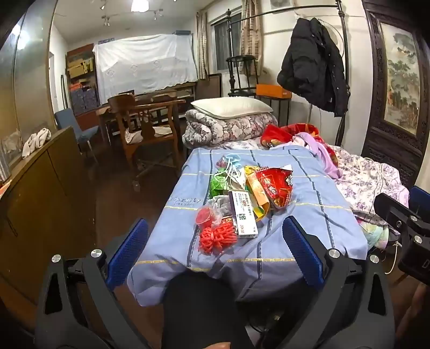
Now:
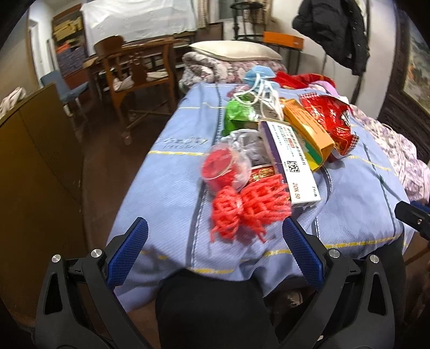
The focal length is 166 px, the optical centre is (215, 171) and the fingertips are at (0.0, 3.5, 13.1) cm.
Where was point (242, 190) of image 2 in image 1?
[213, 228]
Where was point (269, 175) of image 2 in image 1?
[229, 221]
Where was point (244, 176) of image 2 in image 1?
[217, 222]
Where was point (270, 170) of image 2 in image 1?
[232, 218]
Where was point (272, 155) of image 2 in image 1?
[231, 211]
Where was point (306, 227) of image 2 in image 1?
[251, 249]
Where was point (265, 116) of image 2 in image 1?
[233, 186]
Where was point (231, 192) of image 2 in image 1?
[209, 229]
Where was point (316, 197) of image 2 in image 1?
[255, 232]
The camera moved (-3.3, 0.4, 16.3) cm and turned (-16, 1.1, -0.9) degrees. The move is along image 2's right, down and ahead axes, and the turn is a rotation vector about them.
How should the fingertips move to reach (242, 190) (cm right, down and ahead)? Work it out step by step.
Match in image 1: (213, 228)
Lens distortion: small
With the camera's turn undone = (213, 228) rotated by (16, -1.1, 0.9) degrees = (209, 180)
Shift in x = 209 − 242 = -33 px
Pixels from centre = 209 − 215 = -6 px
Depth = (focal length × move right − pixels from centre × move ahead) / shift = (166 × (-3.3) − (-6) × 16.3) / (-33) = (-547.8 − (-97.8)) / (-33) = -450 / (-33) = 13.6 cm
Right of the camera = (x − centre x) × depth / focal length = (242 − 215) × 13.6 / 166 = 2.2 cm
Down from the camera = (y − centre y) × depth / focal length = (190 − 171) × 13.6 / 166 = 1.6 cm
From the fingertips = (right, down, depth) − fingertips = (2.2, 1.6, 13.6) − (0.0, 3.5, 13.1) = (2.2, -1.9, 0.5) cm
Between the fingers? maybe
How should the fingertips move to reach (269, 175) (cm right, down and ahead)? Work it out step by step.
Match in image 1: (229, 221)
Lens distortion: small
With the camera's turn undone = (229, 221) rotated by (16, -1.1, 0.9) degrees = (225, 173)
Shift in x = 225 − 269 = -44 px
Pixels from centre = 225 − 215 = 10 px
Depth = (focal length × move right − pixels from centre × move ahead) / shift = (166 × (-3.3) − 10 × 16.3) / (-44) = (-547.8 − 163) / (-44) = -710.8 / (-44) = 16.2 cm
Right of the camera ≈ 5.4 cm
Down from the camera ≈ 0.3 cm
From the fingertips = (right, down, depth) − fingertips = (5.4, 0.3, 16.2) − (0.0, 3.5, 13.1) = (5.4, -3.2, 3.1) cm
Between the fingers? no
